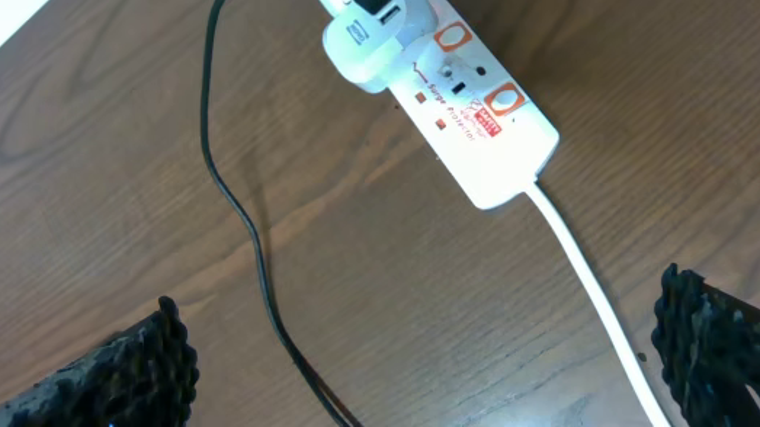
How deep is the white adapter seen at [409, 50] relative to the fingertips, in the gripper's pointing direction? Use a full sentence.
In the pointing direction, the distance still to close between the jaws and the white adapter seen at [409, 50] is 0.216 m.
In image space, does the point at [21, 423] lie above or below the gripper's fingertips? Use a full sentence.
The point at [21, 423] appears below the gripper's fingertips in the picture.
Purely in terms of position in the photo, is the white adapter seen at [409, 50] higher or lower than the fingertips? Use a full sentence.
The white adapter seen at [409, 50] is higher in the photo.
